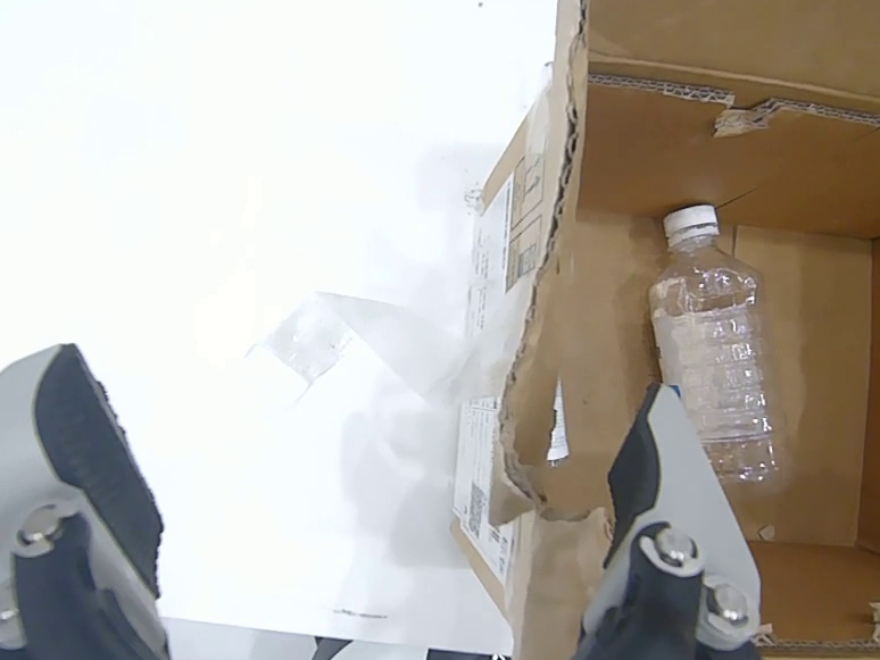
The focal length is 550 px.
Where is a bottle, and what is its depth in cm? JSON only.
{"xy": [706, 293], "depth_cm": 33.2}
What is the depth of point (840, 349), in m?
0.37
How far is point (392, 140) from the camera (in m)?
0.38
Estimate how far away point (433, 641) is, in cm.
37.2
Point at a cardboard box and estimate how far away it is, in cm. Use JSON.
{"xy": [848, 22], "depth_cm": 17.8}
